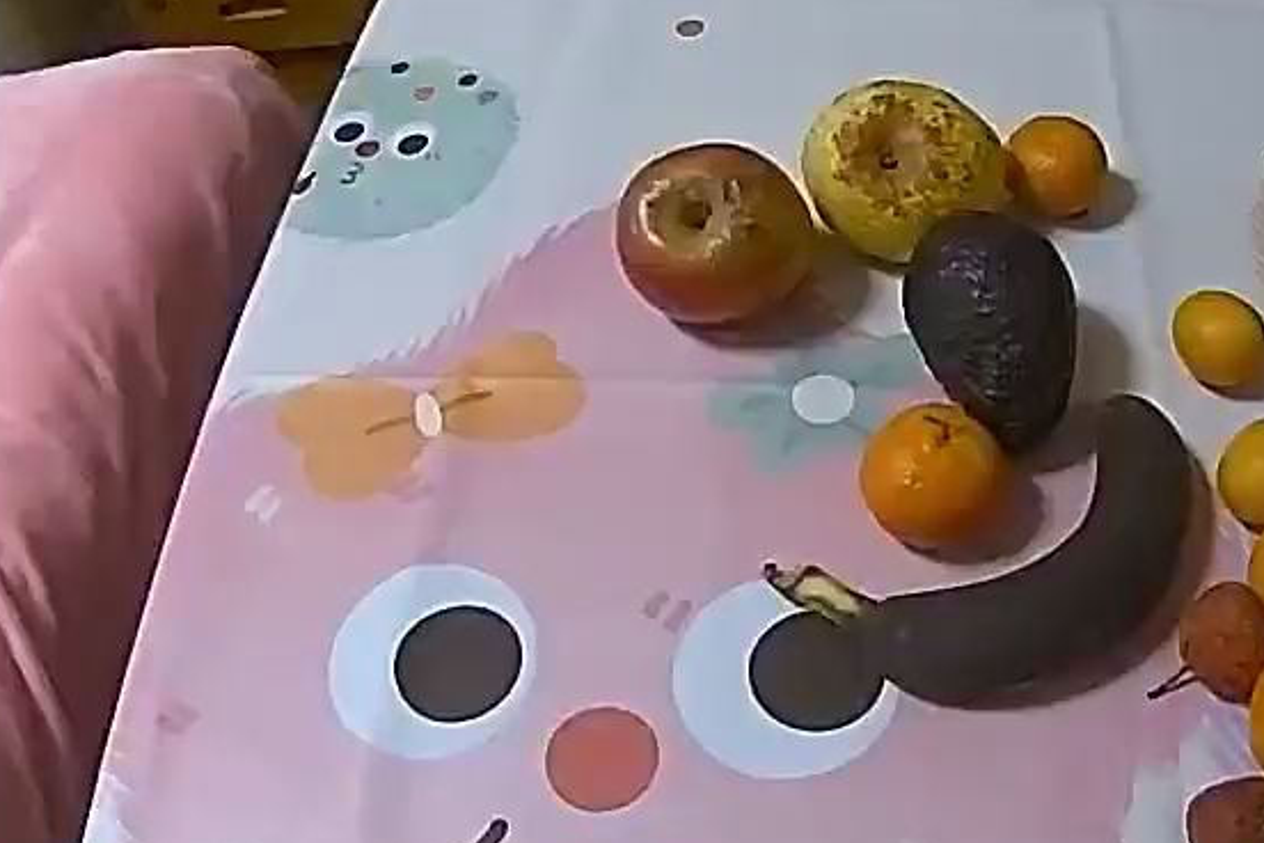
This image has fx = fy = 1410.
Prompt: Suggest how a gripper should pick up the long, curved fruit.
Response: Gently, around its middle

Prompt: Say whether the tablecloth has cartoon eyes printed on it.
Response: Yes, cartoon eyes are printed on the tablecloth.

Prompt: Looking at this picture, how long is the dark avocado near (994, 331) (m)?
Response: 0.077

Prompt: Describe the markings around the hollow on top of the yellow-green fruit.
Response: Brown, speckled patches

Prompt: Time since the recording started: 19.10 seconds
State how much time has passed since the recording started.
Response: 19.10 seconds have passed since the recording started.

